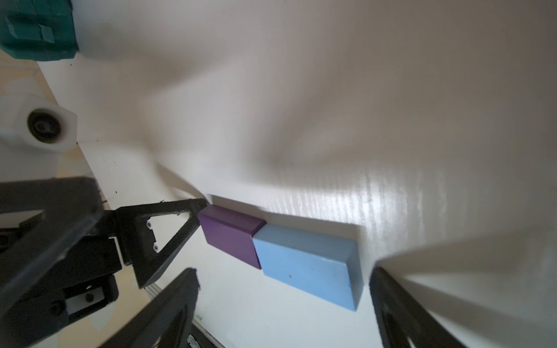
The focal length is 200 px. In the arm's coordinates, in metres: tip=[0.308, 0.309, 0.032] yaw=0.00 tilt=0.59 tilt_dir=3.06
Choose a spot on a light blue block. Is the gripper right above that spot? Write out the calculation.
Light blue block: at (307, 271)
Where the gripper would land: (292, 266)
Offset right in the picture ≈ 0.008 m
Offset up in the picture ≈ 0.003 m
Picture right, in the arm's axes = (cos(yaw), sin(yaw)) = (cos(0.00), sin(0.00)) = (1.000, 0.000)
Picture up, in the arm's axes = (-sin(yaw), cos(yaw)) = (0.000, 1.000)
Move = offset right × picture right + offset up × picture up = 0.008 × (1.000, 0.000) + 0.003 × (0.000, 1.000) = (0.008, 0.003) m
Goal = tip + move = (0.308, 0.309) + (0.008, 0.003) = (0.316, 0.312) m
Distance to move = √(0.008² + 0.003²) = 0.009 m
Lined up (within 0.02 m)? 0.009 < 0.02, so yes
